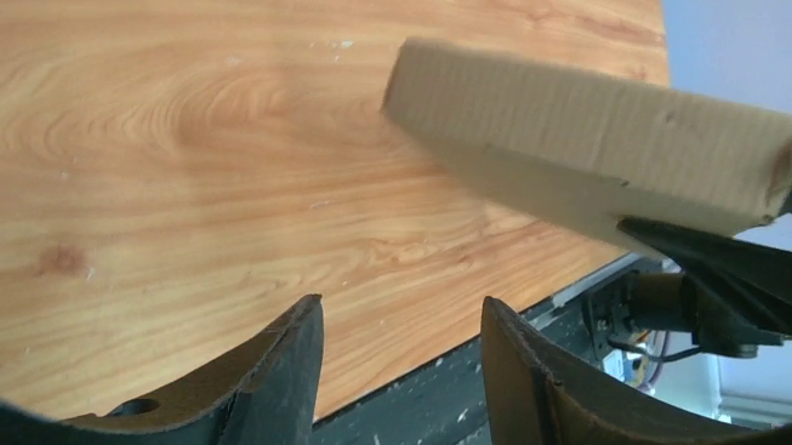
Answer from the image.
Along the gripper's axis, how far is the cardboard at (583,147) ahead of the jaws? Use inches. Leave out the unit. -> 2.1
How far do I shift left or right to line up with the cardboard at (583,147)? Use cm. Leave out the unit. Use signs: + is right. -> 6.0
